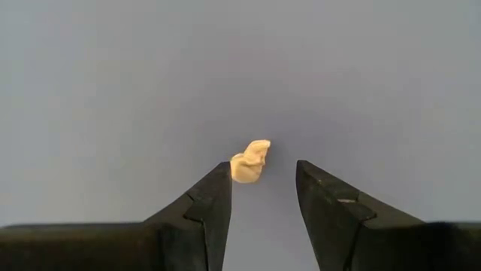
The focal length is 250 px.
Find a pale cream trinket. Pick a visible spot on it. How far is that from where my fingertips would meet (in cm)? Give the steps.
Where the fingertips would meet: pixel (263, 175), depth ≈ 10.9 cm
Pale cream trinket: pixel (249, 159), depth ≈ 12.0 cm
Forward = object depth − fingertip depth = 12.0 − 10.9 = 1.1 cm
Right of the fingertips ≈ -0.5 cm
Down from the fingertips ≈ -0.6 cm
Distance = √(forward² + right² + down²) = √(1.1² + (-0.5)² + (-0.6)²) = 1.3 cm
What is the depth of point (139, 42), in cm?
12.5
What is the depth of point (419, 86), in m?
0.114
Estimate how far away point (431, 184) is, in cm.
12.1
